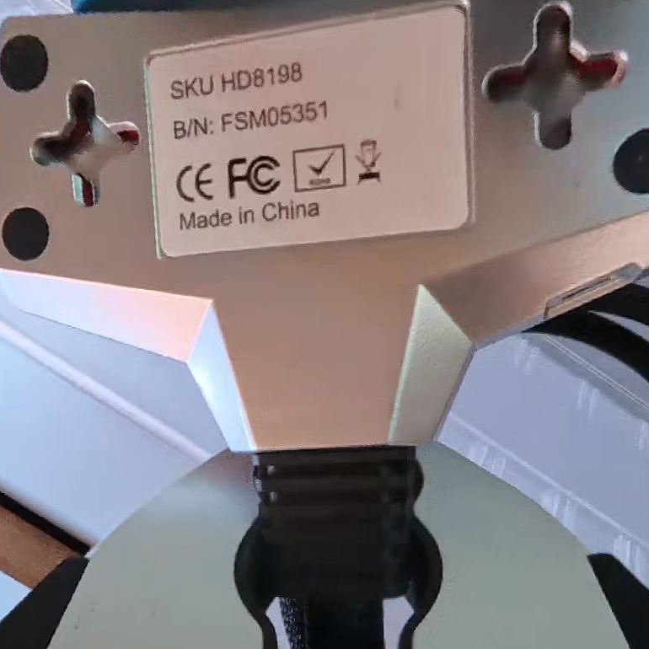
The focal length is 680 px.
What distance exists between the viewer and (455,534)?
93 millimetres

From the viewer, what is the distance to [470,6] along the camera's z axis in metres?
0.091

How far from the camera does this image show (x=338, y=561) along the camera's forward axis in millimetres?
92

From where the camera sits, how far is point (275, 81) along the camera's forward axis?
0.095m

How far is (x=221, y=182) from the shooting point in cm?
9.4

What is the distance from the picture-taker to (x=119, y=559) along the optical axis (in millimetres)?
89

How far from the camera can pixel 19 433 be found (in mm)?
326

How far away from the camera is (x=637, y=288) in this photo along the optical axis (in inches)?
6.07

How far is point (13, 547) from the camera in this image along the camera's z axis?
1.107 ft
